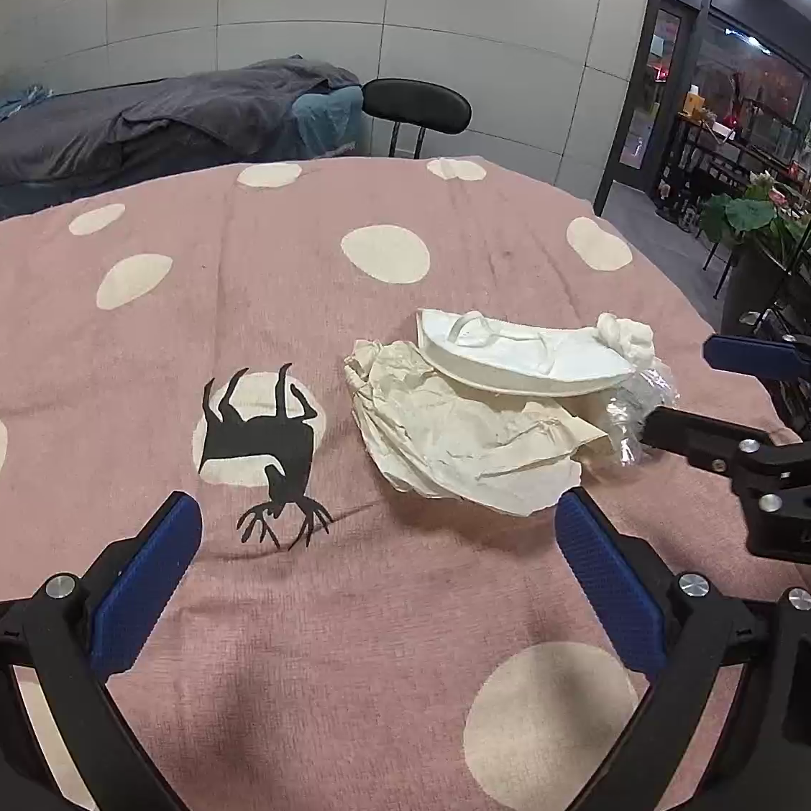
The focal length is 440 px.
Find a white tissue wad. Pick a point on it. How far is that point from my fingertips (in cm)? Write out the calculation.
Where the fingertips would meet: at (379, 484), depth ≈ 13.1 cm
White tissue wad: at (436, 436), depth ≈ 20.0 cm
Ahead = object depth - fingertip depth = 20.0 - 13.1 = 6.9 cm
Right of the fingertips ≈ 2.6 cm
Down from the fingertips ≈ -0.4 cm
Total distance = sqrt(ahead^2 + right^2 + down^2) = sqrt(6.9^2 + 2.6^2 + (-0.4)^2) = 7.4 cm
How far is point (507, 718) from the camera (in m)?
0.11
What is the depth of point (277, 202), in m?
0.37
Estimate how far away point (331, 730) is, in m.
0.11
